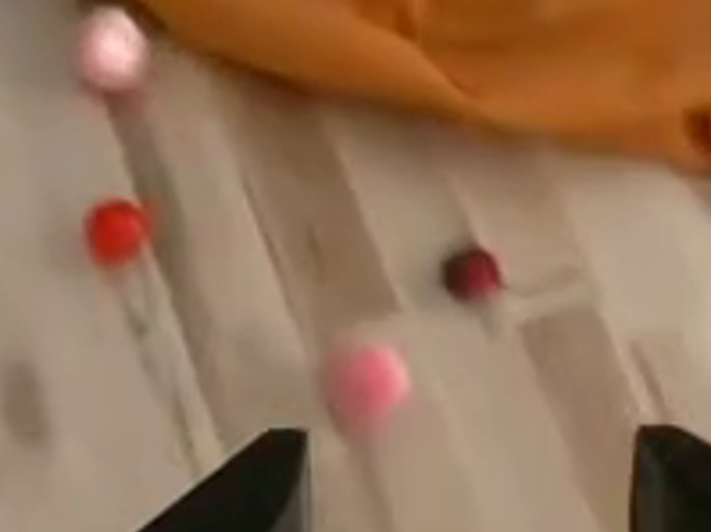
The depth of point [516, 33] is 521mm.
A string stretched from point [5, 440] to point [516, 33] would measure 279mm.
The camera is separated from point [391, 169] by 509mm.
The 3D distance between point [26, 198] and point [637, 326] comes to 262mm.
